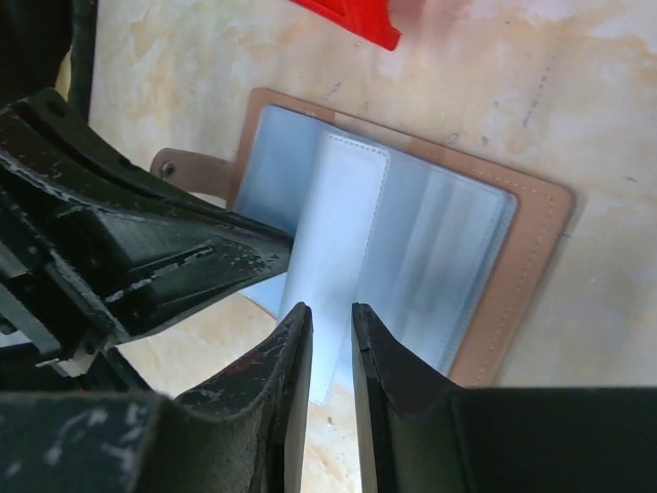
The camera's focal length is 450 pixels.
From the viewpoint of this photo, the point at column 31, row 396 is 35 millimeters away.
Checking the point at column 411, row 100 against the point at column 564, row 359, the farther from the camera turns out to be the point at column 411, row 100.
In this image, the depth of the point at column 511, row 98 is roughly 139 millimeters.
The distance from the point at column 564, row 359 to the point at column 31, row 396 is 139 millimeters.
